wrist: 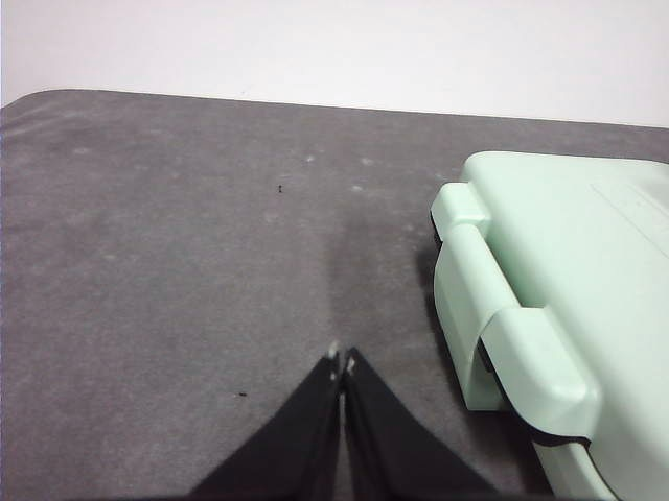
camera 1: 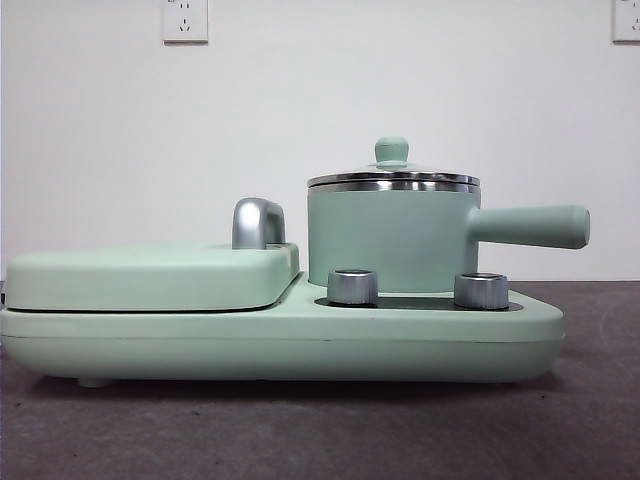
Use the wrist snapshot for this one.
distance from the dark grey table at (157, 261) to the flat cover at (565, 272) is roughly 10.4 inches
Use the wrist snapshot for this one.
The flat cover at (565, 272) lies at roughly 8.5 inches from the camera.
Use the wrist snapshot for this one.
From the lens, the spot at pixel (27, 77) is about 24.6 inches away.
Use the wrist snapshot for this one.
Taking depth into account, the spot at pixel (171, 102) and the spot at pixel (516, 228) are 20.9 inches apart.
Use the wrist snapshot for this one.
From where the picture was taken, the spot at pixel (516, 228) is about 9.9 inches away.
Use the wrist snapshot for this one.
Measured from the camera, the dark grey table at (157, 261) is 13.4 inches away.
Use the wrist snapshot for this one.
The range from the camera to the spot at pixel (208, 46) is 24.4 inches.
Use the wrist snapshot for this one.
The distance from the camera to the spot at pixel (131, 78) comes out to 25.0 inches.
